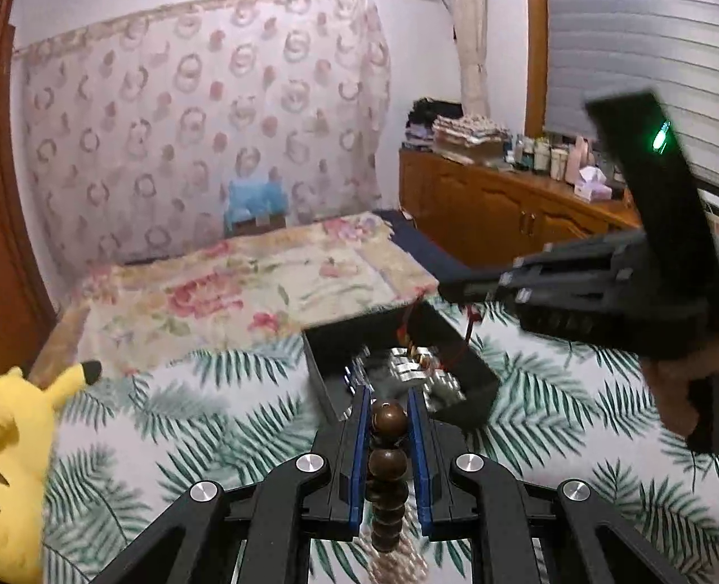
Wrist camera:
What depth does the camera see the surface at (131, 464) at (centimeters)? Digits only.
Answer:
23.4
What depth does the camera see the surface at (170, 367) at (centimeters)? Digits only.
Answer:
34.4
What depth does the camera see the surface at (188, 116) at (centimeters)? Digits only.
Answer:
160.6
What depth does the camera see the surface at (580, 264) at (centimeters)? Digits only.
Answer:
16.8
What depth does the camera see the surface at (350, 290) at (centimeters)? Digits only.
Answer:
104.3
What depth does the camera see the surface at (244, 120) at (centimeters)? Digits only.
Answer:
176.6
